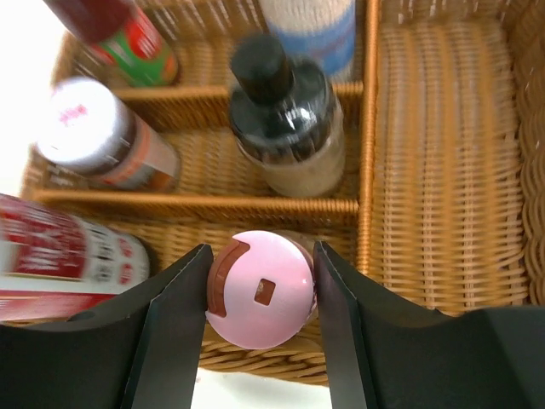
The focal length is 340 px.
depth from camera for the surface at (79, 118)
In cm, please. No need to be exact. Answer in a sentence.
Answer: The distance from the camera to the surface at (79, 118) is 22 centimeters.
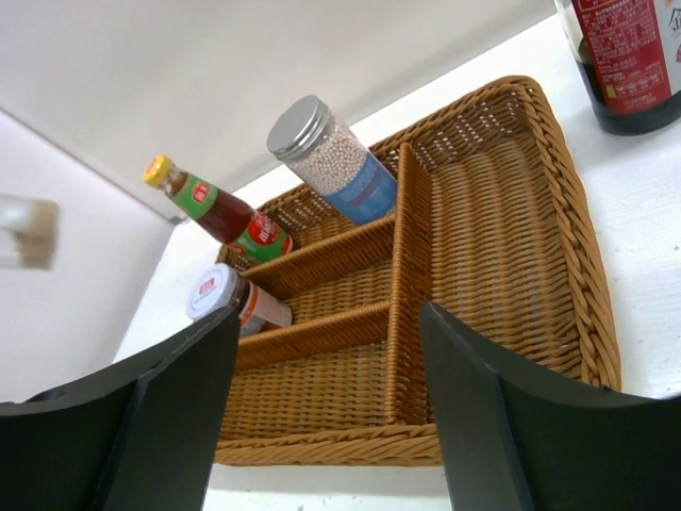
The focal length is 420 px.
depth from camera for the surface at (389, 404)
In cm, please. No need to be exact. Answer in a sentence.
Answer: The distance from the camera to the surface at (389, 404) is 25 centimeters.
